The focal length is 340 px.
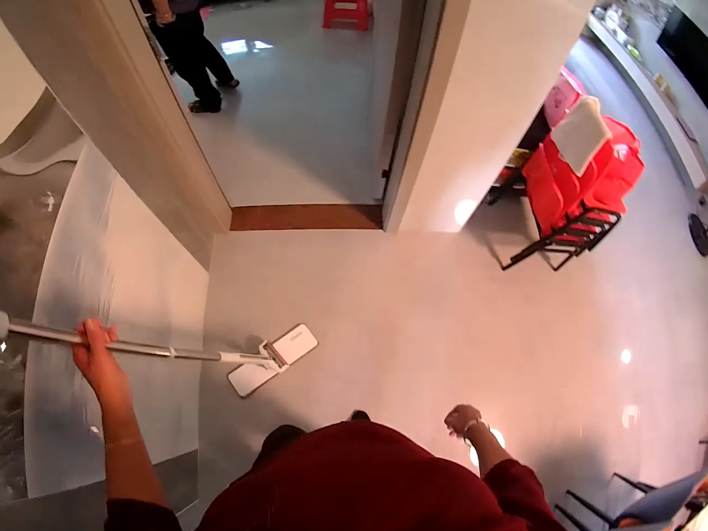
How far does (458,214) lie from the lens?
5.157 feet

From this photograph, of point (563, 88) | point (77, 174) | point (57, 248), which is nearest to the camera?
point (57, 248)

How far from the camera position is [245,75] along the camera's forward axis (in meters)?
2.036

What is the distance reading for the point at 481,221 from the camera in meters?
1.692

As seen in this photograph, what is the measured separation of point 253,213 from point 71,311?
3.822 feet

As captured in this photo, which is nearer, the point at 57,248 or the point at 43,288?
the point at 43,288

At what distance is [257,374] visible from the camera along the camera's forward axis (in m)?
1.333

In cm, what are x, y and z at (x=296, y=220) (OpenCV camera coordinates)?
(-27.9, -22.0, 164.1)

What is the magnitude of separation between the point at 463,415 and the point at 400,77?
96.6 centimetres

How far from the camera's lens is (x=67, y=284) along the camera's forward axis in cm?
52.2

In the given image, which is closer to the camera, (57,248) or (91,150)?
(57,248)

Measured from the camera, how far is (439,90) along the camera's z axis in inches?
31.81

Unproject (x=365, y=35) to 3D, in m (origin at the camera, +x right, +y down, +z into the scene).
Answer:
(0.142, -1.689, 2.067)

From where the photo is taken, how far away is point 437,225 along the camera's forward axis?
65.63 inches

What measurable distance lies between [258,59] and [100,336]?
8.008 feet

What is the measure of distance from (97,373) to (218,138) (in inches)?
73.03

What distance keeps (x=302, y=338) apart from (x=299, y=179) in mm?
813

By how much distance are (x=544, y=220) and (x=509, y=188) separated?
41.8cm

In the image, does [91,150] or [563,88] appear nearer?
[91,150]

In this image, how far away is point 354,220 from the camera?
5.470 ft

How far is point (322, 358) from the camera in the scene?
1.403m

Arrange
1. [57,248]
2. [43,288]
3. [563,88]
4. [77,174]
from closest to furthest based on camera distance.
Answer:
[43,288] → [57,248] → [77,174] → [563,88]

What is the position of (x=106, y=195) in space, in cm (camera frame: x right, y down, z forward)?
(-60.9, -18.6, 66.8)
